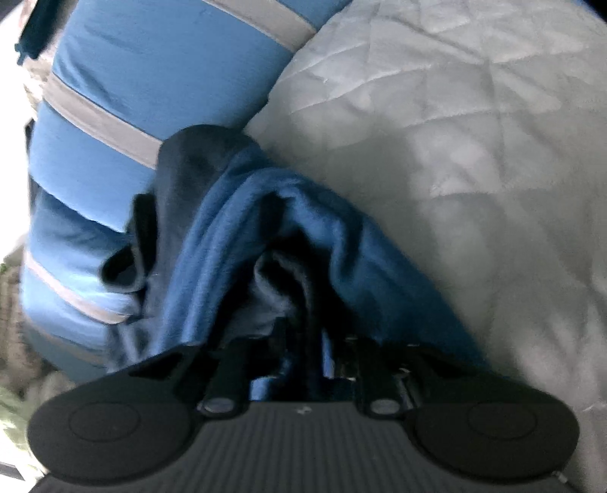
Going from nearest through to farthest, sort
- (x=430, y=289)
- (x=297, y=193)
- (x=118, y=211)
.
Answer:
1. (x=430, y=289)
2. (x=297, y=193)
3. (x=118, y=211)

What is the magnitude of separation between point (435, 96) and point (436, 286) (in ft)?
0.363

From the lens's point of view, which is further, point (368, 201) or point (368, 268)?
point (368, 201)

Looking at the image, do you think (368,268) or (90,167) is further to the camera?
(90,167)

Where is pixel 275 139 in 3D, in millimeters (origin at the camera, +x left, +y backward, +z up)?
(24, -249, 109)

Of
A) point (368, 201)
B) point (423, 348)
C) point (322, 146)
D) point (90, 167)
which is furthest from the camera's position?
point (90, 167)

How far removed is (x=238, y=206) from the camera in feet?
0.476

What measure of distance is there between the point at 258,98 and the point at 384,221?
9.46 inches

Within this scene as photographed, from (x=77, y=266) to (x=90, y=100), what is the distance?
307mm

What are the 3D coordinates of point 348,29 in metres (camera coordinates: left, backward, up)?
(-0.044, -0.194, 0.207)

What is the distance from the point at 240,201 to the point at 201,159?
10.1 cm

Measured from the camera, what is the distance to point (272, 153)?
253mm

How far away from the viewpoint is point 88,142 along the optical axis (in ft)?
0.915

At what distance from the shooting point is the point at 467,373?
0.064 m

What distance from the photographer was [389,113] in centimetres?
15.7

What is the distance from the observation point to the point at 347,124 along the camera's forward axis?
185 mm

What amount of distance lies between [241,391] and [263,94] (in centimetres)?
32.4

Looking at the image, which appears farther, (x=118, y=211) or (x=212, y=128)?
(x=118, y=211)

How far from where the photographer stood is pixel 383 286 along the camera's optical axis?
11.1cm

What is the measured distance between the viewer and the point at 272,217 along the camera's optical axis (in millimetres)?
141

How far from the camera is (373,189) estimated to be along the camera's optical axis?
164 millimetres

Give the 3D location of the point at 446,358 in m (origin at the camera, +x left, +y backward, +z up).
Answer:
(-0.045, -0.074, -0.032)

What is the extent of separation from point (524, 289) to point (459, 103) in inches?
4.13
